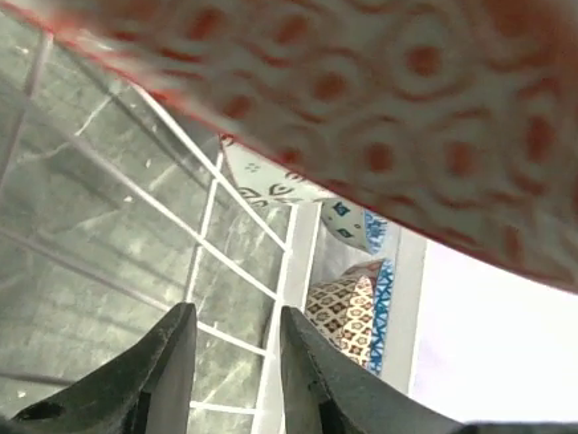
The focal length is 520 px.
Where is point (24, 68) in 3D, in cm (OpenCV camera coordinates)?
(-8.1, -4.6, 15.5)

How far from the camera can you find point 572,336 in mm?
910

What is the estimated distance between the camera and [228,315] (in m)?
0.304

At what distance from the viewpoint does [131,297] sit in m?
0.212

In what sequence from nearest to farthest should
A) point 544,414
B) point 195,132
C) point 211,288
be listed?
point 195,132 → point 211,288 → point 544,414

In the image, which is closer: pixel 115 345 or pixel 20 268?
pixel 115 345

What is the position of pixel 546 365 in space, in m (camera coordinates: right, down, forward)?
(0.436, 0.253, 0.900)

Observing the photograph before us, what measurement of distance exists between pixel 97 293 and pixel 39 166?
0.181 ft

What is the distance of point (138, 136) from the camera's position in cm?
21.3

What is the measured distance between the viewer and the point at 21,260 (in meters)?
0.156

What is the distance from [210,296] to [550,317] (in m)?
0.831

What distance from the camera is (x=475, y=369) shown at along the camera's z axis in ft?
3.035

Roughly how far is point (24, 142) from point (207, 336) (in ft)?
0.517

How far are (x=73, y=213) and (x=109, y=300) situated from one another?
0.135 ft

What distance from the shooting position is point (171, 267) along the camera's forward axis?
0.792 ft

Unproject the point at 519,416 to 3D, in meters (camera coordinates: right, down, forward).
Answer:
(0.383, 0.332, 0.876)

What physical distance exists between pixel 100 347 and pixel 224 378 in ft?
0.696

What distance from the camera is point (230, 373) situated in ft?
1.018

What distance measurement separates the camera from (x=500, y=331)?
945mm

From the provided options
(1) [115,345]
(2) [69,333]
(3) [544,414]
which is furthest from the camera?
(3) [544,414]

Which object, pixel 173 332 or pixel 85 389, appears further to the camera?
pixel 173 332

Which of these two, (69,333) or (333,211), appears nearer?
(69,333)

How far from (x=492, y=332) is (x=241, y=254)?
0.764m
